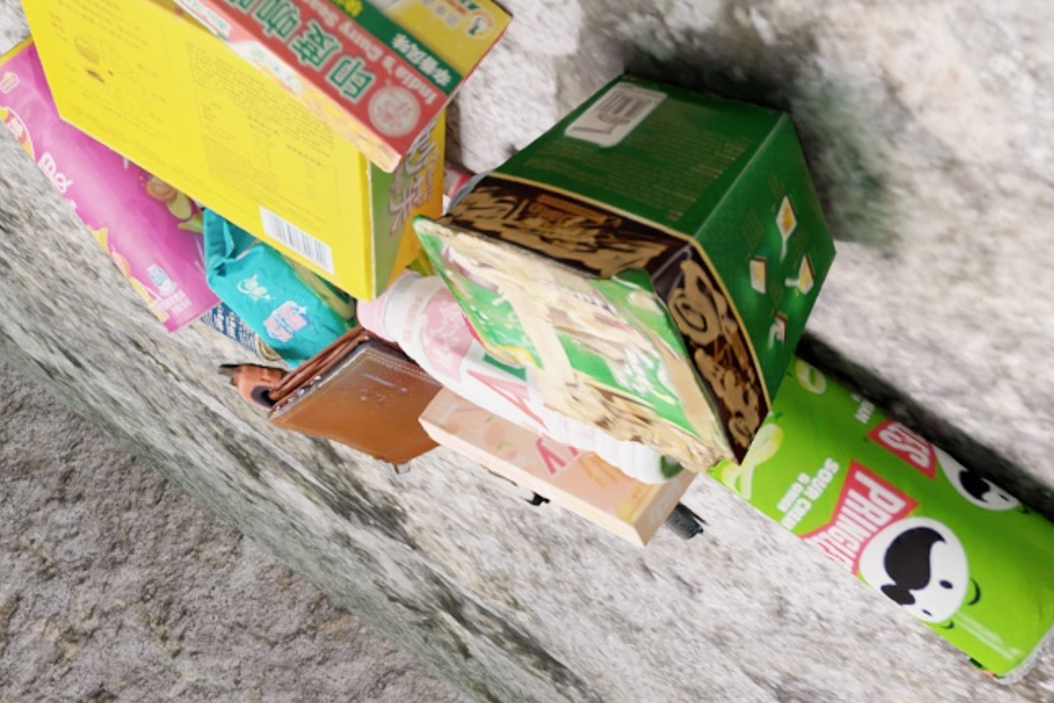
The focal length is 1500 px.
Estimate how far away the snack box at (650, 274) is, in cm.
55.5
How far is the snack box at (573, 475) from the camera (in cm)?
82.8
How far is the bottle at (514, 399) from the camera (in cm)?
79.0
